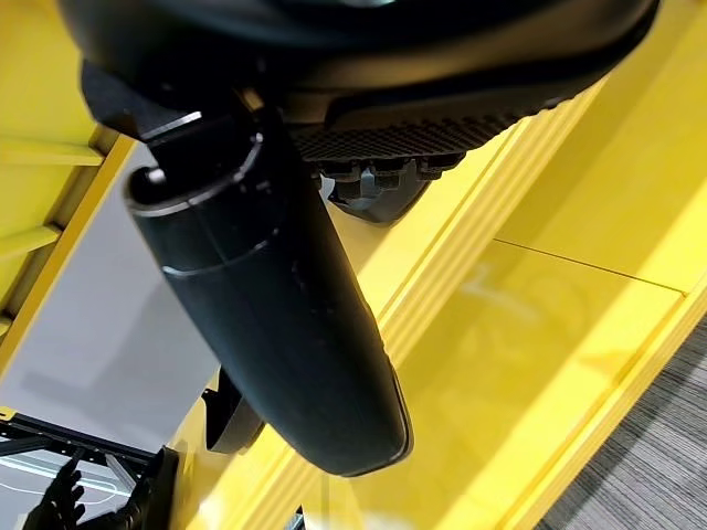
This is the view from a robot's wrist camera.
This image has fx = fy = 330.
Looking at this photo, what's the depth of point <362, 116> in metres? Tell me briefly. About 0.062 m from the camera.
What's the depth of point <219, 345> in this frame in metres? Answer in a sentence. The camera is 0.061 m from point <219, 345>.
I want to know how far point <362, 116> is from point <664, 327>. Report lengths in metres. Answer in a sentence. I'd say 0.448 m.
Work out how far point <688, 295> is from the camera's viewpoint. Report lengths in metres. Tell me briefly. 0.353 m from the camera.
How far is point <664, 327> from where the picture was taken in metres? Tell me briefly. 0.353 m, roughly.
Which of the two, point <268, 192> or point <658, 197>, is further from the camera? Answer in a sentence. Point <658, 197> is further.
